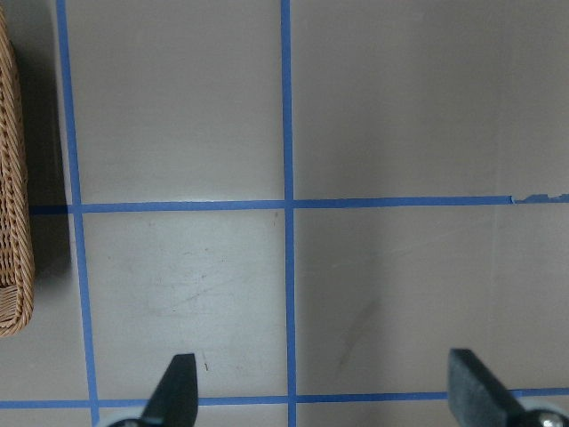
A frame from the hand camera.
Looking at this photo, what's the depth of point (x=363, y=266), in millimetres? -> 480
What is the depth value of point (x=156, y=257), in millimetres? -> 476
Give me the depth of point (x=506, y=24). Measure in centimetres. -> 44.5
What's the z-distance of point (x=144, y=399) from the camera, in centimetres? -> 49.9
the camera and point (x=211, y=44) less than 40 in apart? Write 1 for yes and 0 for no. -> 1
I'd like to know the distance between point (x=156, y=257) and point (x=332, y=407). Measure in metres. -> 0.279
